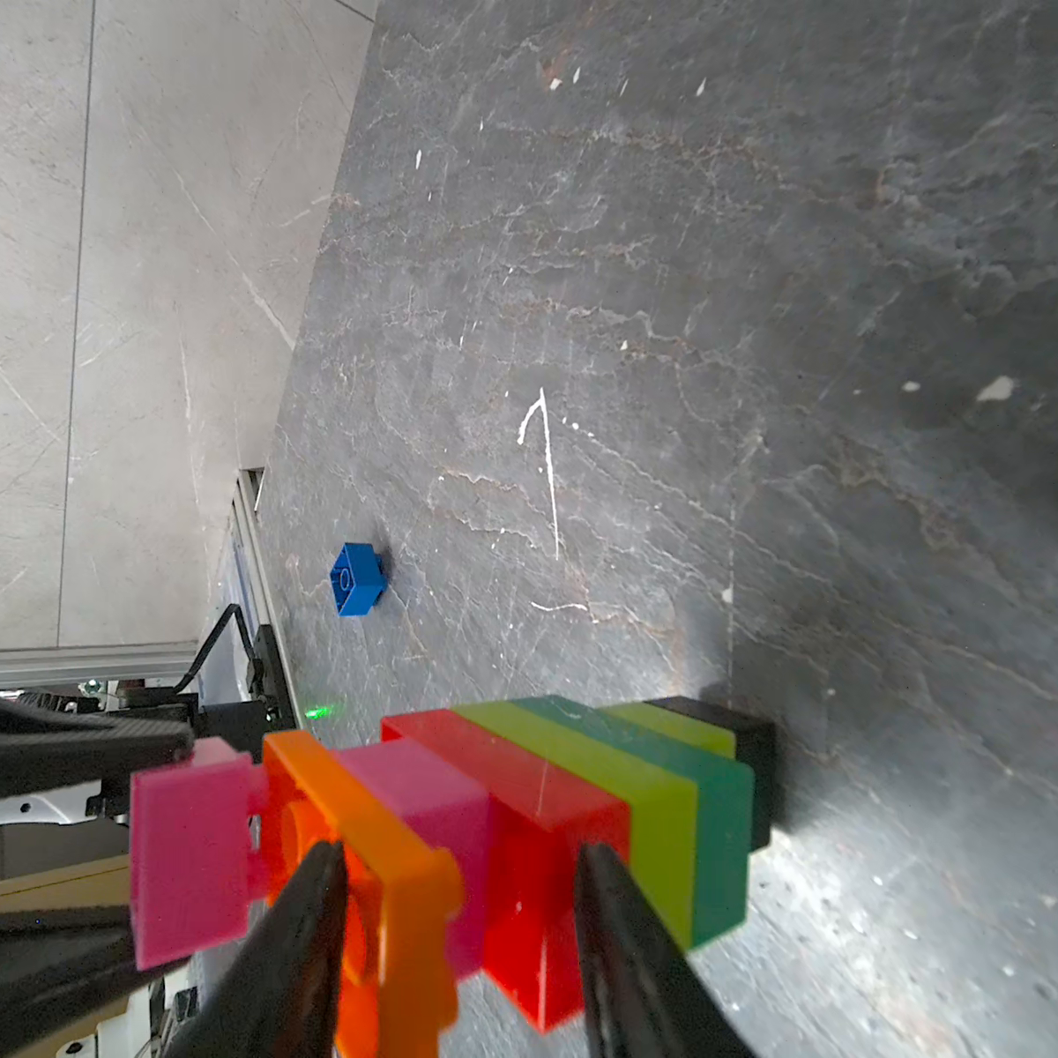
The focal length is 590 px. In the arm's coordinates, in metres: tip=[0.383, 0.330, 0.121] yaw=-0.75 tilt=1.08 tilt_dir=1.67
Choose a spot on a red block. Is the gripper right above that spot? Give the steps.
Red block: at (568, 804)
Where the gripper would land: (475, 868)
Offset right in the picture: about -0.008 m, after correcting for the viewing angle (in raw pixels, the point is right of the landing spot)
Offset up in the picture: about 0.004 m
Picture right, in the arm's axes = (cos(yaw), sin(yaw)) = (cos(-0.75), sin(-0.75)) = (0.732, -0.682)
Picture up, in the arm's axes = (-sin(yaw), cos(yaw)) = (0.682, 0.732)
Move = offset right * picture right + offset up * picture up = -0.008 * (0.732, -0.682) + 0.004 * (0.682, 0.732) = (-0.003, 0.008) m
Goal = tip + move = (0.383, 0.330) + (-0.003, 0.008) = (0.380, 0.338) m
Distance to move = sqrt((-0.003)^2 + 0.008^2) = 0.009 m
Lined up (within 0.02 m)? 0.009 < 0.02, so yes
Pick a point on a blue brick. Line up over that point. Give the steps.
Blue brick: at (356, 579)
Where the gripper would land: (475, 868)
Offset right in the picture: about -0.252 m
Offset up in the picture: about 0.064 m
Picture right, in the arm's axes = (cos(yaw), sin(yaw)) = (cos(-0.75), sin(-0.75)) = (0.732, -0.682)
Picture up, in the arm's axes = (-sin(yaw), cos(yaw)) = (0.682, 0.732)
Move = offset right * picture right + offset up * picture up = -0.252 * (0.732, -0.682) + 0.064 * (0.682, 0.732) = (-0.141, 0.219) m
Goal = tip + move = (0.383, 0.330) + (-0.141, 0.219) = (0.242, 0.549) m
Distance to move = sqrt((-0.141)^2 + 0.219^2) = 0.260 m
Lined up to begin with (within 0.02 m)? 0.260 >= 0.02, so no
